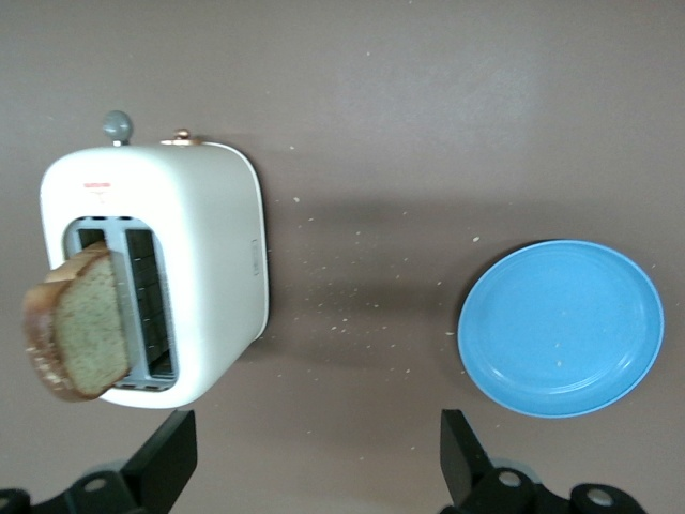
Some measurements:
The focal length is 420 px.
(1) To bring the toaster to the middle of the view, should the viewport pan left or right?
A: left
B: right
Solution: A: left
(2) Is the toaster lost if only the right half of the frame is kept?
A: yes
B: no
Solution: A: yes
